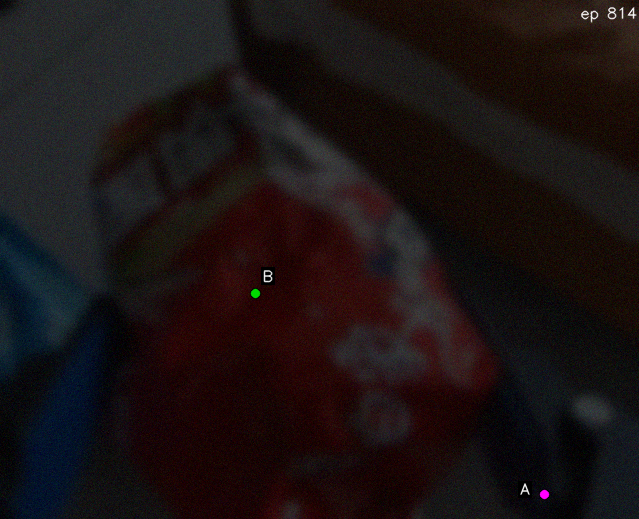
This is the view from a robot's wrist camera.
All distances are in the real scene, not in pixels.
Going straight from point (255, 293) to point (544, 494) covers 5.8 cm.
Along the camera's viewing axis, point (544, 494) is 6.9 cm out.
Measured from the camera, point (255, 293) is 9.7 cm away.
